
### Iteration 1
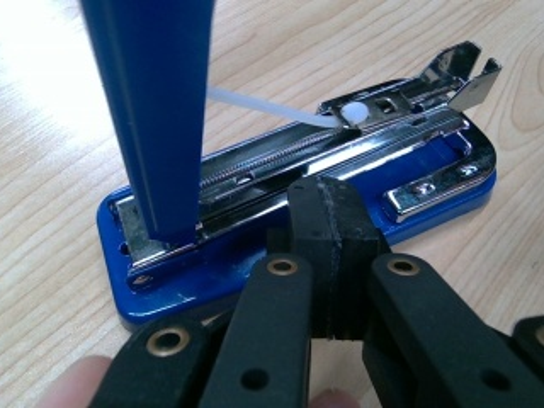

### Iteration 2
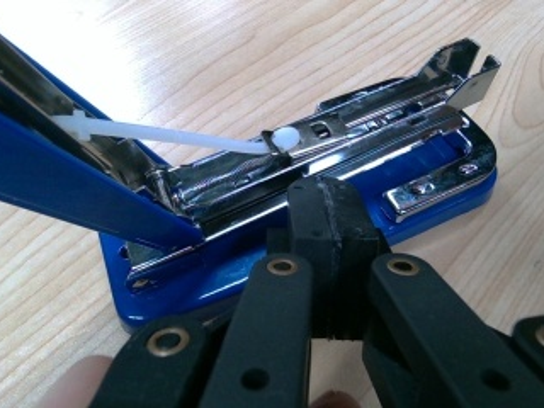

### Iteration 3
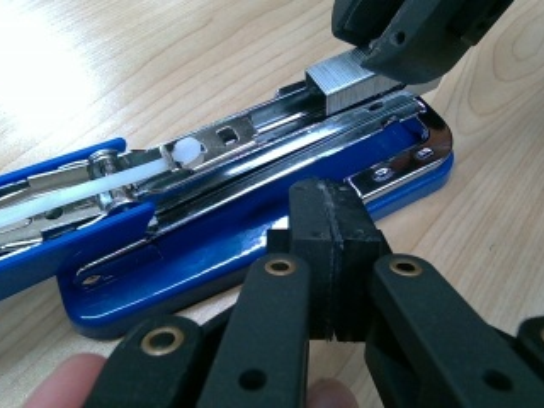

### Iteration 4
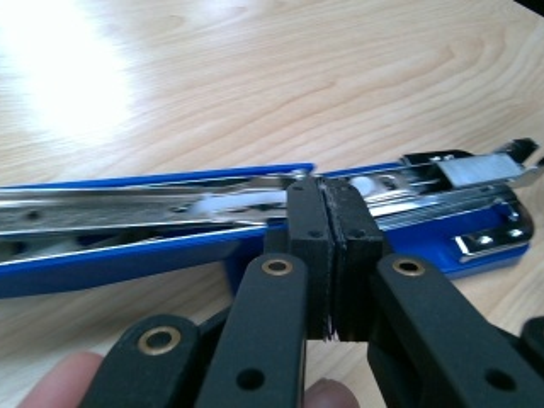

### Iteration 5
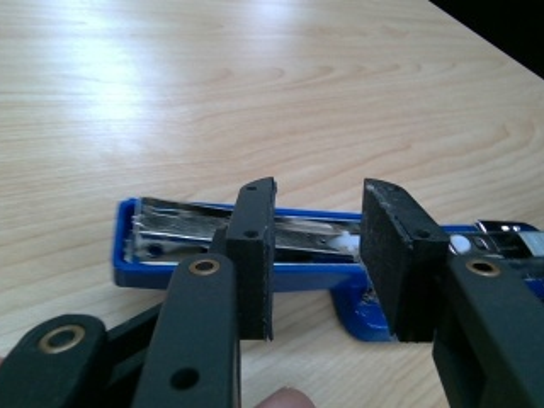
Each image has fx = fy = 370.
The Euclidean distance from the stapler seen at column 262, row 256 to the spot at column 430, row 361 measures 105mm.
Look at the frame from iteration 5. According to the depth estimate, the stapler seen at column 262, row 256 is 75mm from the camera.
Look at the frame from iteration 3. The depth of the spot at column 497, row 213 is 125mm.
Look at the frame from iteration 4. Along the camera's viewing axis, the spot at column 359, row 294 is 66mm out.
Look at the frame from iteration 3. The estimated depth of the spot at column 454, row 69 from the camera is 168mm.
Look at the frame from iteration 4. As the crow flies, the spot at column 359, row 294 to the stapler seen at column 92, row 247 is 68mm.
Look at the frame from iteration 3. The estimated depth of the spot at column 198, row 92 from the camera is 154mm.
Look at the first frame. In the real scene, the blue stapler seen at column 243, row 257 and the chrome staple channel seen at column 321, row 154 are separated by 39mm, point to point.
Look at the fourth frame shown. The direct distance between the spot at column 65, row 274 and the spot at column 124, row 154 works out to 72mm.
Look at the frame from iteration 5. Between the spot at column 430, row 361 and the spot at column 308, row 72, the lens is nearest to the spot at column 430, row 361.
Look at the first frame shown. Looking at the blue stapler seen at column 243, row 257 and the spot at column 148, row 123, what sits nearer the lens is the spot at column 148, row 123.
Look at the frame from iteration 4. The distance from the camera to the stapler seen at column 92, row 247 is 95mm.
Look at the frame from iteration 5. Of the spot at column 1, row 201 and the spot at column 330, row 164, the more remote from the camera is the spot at column 330, row 164.
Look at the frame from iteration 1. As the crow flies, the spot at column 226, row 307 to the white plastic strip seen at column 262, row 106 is 89mm.
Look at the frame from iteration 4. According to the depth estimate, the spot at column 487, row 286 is 147mm from the camera.
